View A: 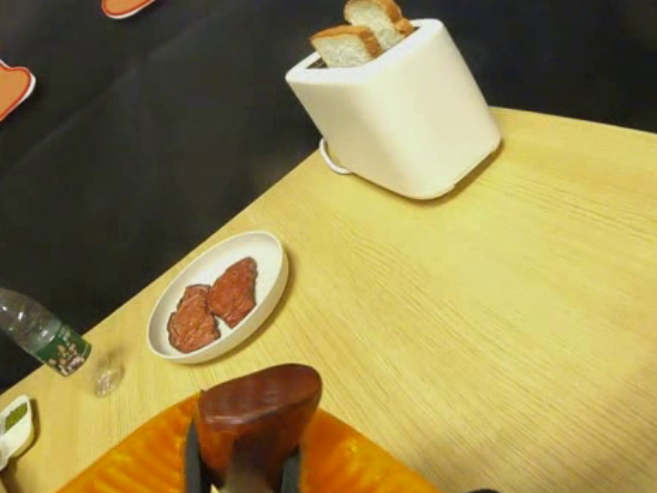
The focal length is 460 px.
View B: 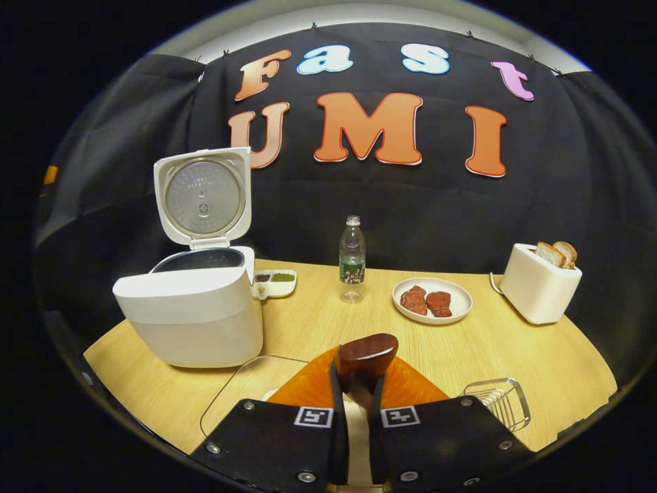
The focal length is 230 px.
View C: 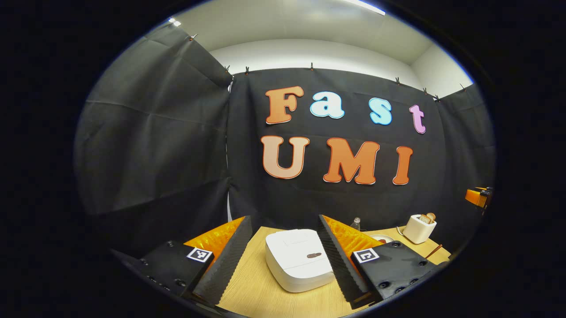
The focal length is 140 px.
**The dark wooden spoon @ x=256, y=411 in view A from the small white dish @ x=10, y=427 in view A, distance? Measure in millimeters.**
Best guess: 628 mm.

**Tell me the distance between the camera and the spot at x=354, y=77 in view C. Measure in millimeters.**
Roughly 836 mm.

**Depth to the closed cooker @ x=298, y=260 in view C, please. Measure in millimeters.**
Approximately 320 mm.

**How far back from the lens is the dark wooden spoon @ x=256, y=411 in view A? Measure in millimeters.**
Estimated at 98 mm.

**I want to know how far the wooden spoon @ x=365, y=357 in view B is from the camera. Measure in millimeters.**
Estimated at 89 mm.

